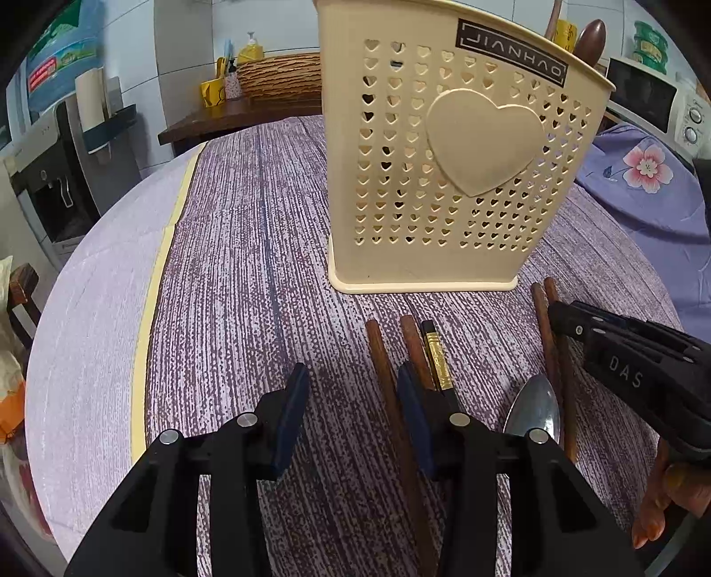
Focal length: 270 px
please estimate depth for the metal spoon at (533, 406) 99 millimeters
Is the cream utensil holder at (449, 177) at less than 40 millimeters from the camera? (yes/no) No
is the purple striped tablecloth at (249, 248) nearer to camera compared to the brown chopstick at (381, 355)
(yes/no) No
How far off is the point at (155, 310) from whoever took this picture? 148 millimeters
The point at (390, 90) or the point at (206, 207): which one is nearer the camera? The point at (390, 90)
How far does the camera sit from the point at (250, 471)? 60 millimeters
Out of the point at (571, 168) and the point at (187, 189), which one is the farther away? The point at (187, 189)
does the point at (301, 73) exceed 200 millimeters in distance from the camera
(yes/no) Yes
